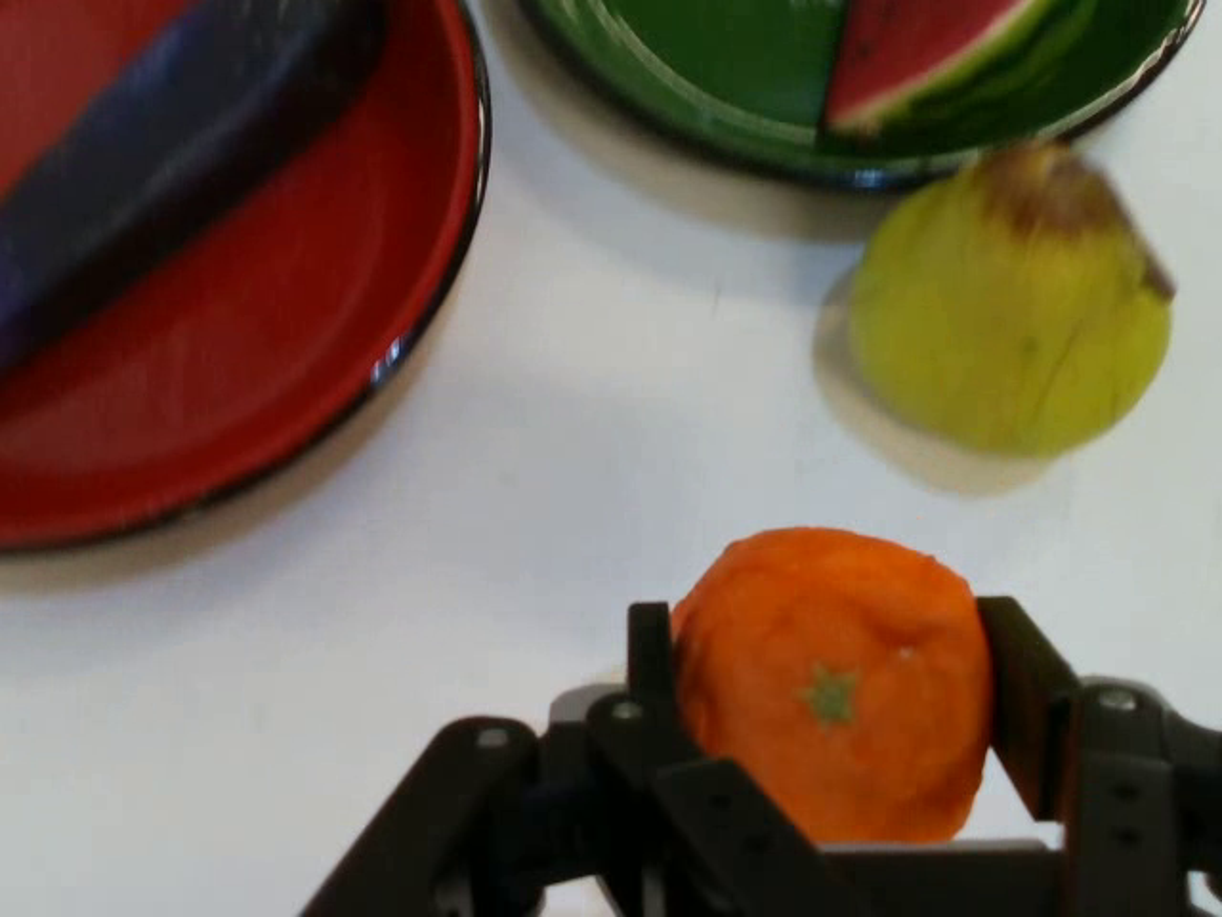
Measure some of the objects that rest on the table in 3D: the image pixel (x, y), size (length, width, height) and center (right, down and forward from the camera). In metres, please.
1. yellow-green pear: [1012, 302]; [0.073, 0.046, 0.087]; [0.096, -0.032, 0.295] m

